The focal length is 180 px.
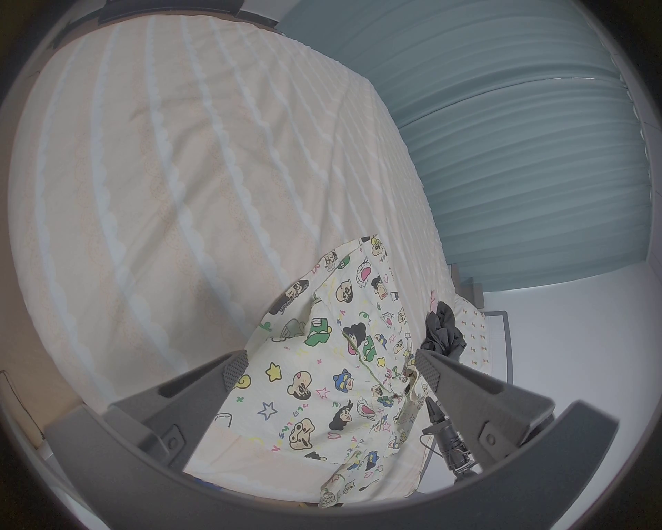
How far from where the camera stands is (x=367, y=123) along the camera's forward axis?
53.5 cm

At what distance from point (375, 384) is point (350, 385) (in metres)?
0.093

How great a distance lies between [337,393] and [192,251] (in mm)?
283

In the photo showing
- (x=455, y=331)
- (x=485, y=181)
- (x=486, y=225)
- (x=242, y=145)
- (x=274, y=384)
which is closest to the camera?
(x=274, y=384)

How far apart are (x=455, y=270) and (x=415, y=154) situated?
1.130 metres

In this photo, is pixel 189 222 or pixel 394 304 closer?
pixel 189 222

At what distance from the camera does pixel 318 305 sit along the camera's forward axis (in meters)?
0.227

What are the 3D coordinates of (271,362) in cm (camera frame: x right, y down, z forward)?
(-6.6, 10.9, 18.0)

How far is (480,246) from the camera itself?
4.130 feet

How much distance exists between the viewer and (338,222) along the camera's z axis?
318mm

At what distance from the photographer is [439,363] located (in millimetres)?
70

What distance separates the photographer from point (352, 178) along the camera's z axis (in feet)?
1.274

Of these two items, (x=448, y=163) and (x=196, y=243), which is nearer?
(x=196, y=243)

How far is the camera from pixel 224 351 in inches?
6.13

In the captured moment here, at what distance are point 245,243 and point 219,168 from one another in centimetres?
9.7

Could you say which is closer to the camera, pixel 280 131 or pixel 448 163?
pixel 280 131

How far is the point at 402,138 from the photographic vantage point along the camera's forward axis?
112.6 cm

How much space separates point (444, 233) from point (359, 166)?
1336 millimetres

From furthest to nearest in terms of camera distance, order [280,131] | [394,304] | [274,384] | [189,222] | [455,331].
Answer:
[455,331], [394,304], [280,131], [274,384], [189,222]

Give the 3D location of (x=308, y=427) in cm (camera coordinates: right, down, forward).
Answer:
(-3.1, 23.0, 19.8)

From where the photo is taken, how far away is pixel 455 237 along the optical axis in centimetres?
134.9

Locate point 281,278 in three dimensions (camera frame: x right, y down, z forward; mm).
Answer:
(-62, 17, 220)

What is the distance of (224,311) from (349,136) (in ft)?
1.638
